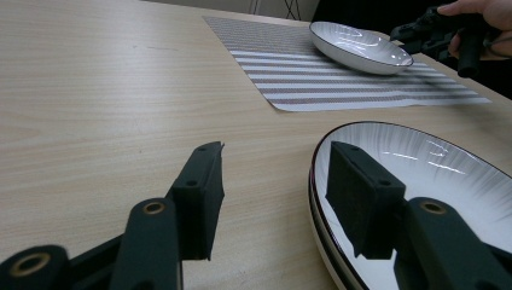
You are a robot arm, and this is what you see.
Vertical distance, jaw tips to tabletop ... 0.068 meters.
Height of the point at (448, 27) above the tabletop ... 0.092 meters.
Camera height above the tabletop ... 0.143 meters.
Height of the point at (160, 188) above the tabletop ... 0.000 meters.
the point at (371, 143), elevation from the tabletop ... 0.031 meters.
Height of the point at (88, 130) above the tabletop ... 0.000 meters.
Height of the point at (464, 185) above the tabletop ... 0.026 meters.
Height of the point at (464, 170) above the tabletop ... 0.034 meters.
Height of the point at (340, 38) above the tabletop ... 0.015 meters.
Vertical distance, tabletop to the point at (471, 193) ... 0.024 meters.
